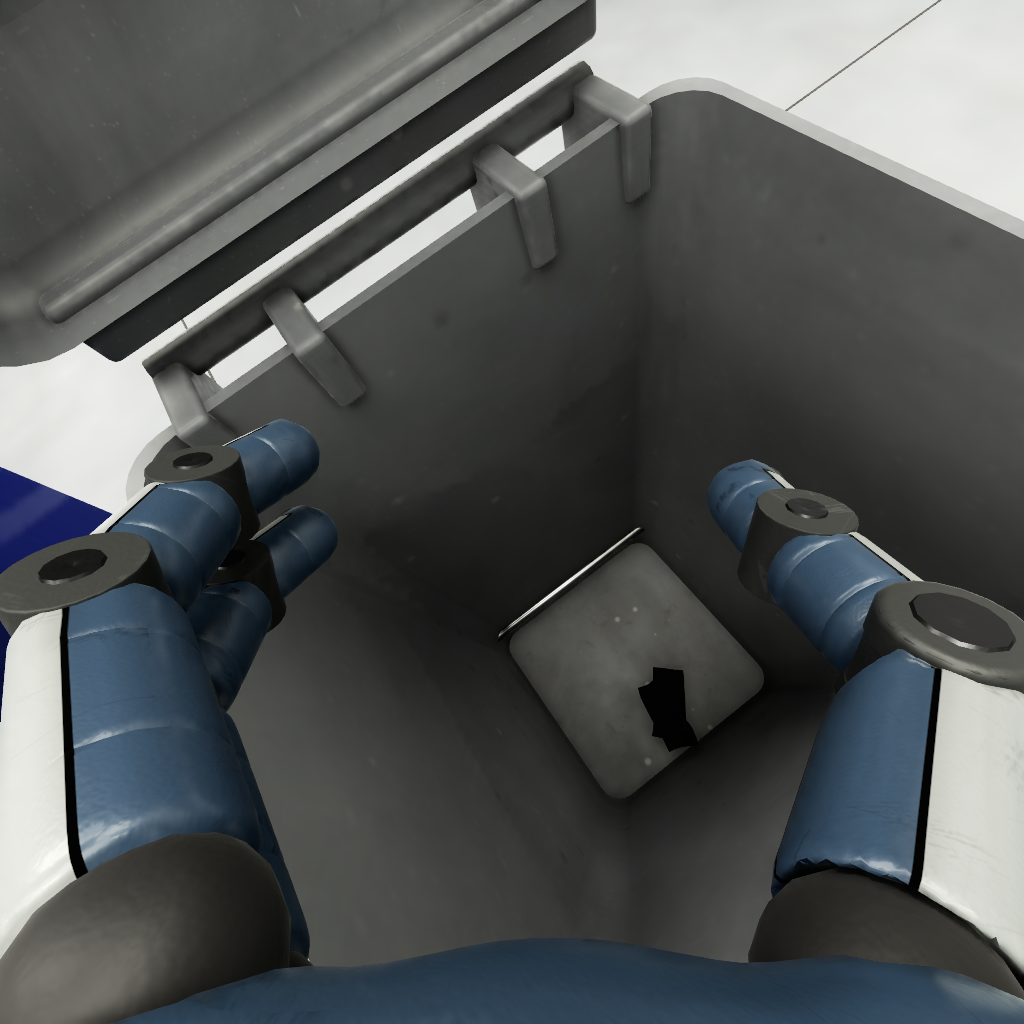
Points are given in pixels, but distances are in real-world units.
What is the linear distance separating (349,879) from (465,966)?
0.878 feet

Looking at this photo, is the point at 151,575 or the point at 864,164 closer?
the point at 151,575

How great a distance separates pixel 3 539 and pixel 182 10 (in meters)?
0.366

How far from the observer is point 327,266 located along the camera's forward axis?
362 millimetres

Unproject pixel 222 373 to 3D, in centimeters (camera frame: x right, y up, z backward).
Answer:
(-88.6, 42.4, -158.2)

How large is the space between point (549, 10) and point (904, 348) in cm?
30.7

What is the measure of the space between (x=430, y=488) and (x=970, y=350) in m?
0.420

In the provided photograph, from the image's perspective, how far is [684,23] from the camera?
175.5 cm

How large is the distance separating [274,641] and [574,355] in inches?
14.18

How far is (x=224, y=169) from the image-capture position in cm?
30.9

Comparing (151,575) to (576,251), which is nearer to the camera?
(151,575)

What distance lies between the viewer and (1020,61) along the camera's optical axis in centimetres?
137.3

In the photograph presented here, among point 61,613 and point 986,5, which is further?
point 986,5

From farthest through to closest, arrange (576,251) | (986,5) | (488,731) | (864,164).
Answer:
(986,5) → (488,731) → (576,251) → (864,164)

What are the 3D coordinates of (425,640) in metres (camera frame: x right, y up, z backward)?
(-0.101, -0.150, -0.603)

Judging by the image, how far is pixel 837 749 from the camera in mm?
61

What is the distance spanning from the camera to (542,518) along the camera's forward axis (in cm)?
72.8

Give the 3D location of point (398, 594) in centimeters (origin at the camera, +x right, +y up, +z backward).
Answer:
(-13.4, -9.8, -61.1)

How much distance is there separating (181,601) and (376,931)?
0.239 m

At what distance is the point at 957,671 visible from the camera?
0.067m

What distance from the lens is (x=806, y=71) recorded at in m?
1.535

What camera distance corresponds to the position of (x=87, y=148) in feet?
0.916

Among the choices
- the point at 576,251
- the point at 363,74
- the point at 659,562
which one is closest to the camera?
the point at 363,74
